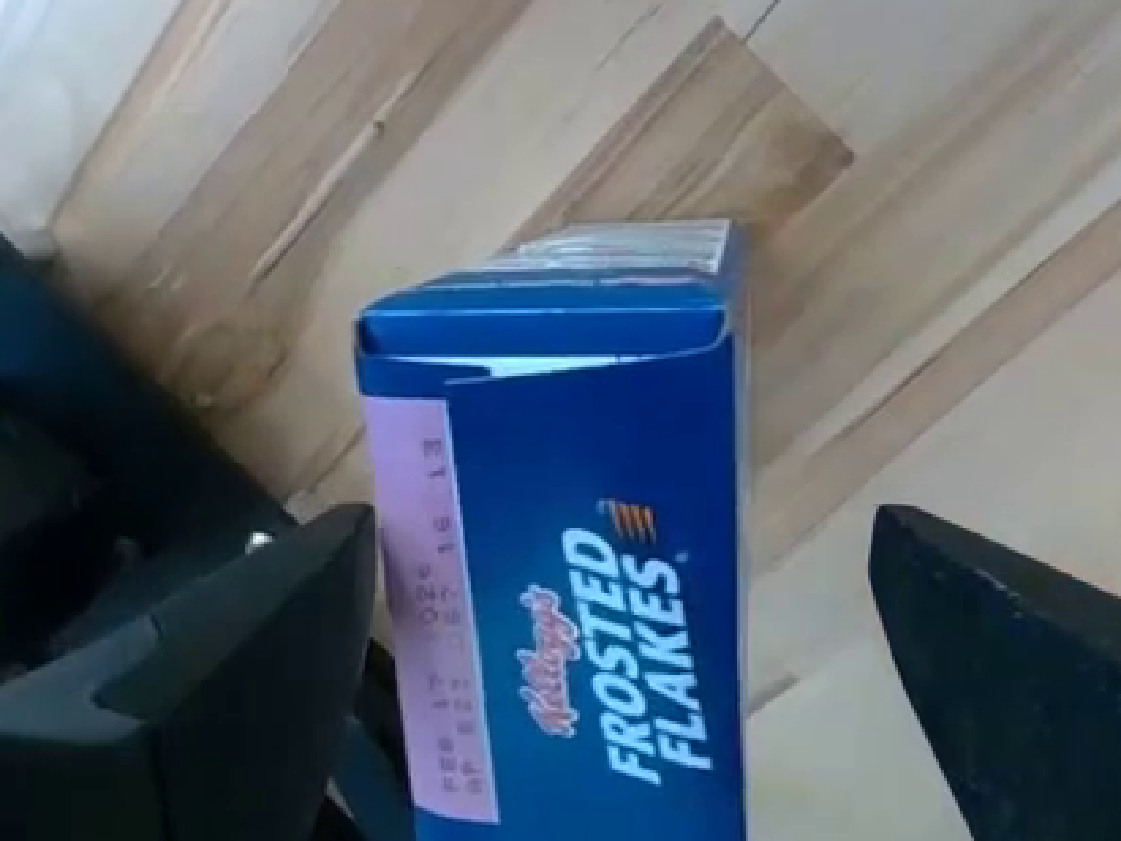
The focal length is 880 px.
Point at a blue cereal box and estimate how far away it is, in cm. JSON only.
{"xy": [578, 575], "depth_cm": 9.5}
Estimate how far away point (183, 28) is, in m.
0.218
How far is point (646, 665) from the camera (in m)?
0.097
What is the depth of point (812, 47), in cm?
18.9
